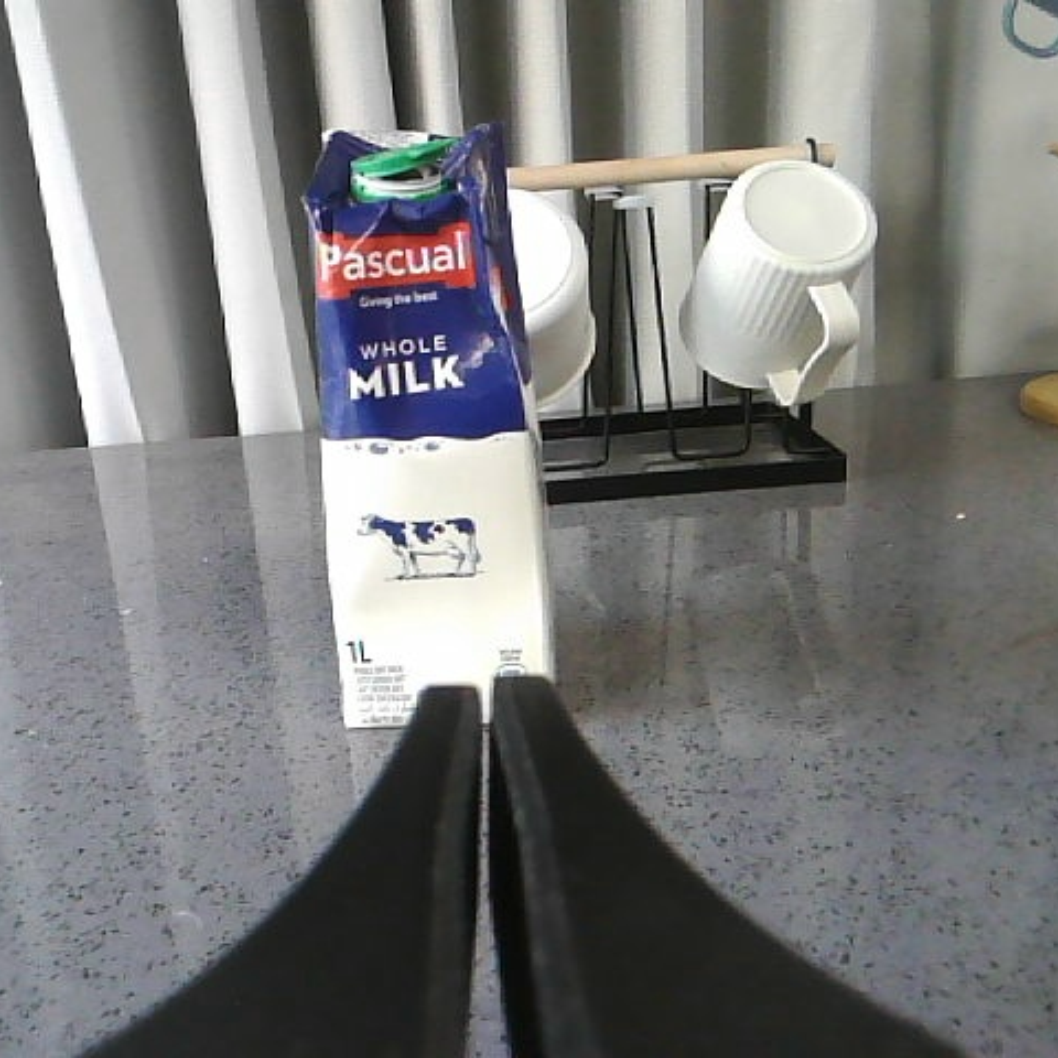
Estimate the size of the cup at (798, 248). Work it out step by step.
Physical size ≈ 11.8 cm
Endpoints: (743, 386), (830, 169)
Size in the image = √((830 − 743)² + (386 − 169)²) = 234 px
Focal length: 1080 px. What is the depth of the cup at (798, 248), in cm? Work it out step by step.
Depth = focal length × physical size ÷ size in the image = 1080 × 11.8 ÷ 234 = 54.5 cm
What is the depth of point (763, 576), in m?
0.482
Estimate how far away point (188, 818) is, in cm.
34.2
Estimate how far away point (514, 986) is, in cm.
8.3
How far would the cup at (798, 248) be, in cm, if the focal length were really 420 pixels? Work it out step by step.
Depth = focal length × physical size ÷ size in the image = 420 × 11.8 ÷ 234 = 21.2 cm
